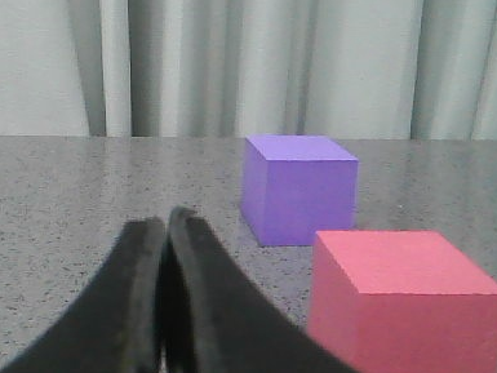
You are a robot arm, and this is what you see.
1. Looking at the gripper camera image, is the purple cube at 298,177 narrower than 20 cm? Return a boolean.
true
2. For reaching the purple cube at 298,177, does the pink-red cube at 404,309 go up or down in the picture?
up
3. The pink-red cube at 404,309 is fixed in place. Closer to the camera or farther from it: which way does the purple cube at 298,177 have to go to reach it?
closer
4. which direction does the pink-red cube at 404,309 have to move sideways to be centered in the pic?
left
